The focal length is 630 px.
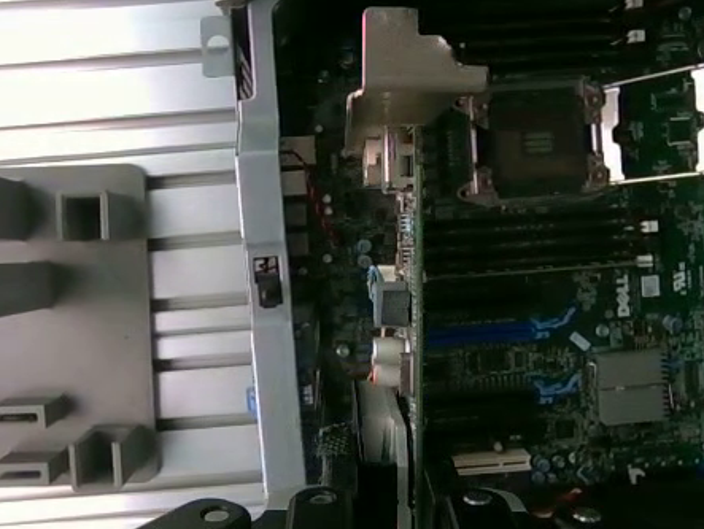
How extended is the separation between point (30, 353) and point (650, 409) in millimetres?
399

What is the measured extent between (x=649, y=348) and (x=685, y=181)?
10.8 cm

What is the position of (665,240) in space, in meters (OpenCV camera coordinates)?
(0.198, -0.015, 0.395)

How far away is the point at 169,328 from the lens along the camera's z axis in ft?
1.34

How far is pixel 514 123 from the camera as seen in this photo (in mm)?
388

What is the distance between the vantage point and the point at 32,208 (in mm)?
400

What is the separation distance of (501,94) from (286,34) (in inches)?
5.57

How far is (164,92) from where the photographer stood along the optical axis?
0.40 metres

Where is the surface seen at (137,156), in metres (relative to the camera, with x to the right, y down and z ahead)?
(-0.138, -0.070, 0.404)

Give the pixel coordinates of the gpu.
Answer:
(402, 88)

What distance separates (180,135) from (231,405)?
0.18 m

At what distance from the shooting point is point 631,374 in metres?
0.39

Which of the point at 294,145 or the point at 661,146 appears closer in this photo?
the point at 294,145

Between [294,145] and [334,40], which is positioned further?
[334,40]

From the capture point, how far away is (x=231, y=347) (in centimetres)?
40.8

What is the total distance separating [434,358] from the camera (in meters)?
0.39

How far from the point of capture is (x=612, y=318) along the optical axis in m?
0.40

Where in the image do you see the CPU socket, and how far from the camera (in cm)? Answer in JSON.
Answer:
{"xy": [542, 145], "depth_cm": 38.8}
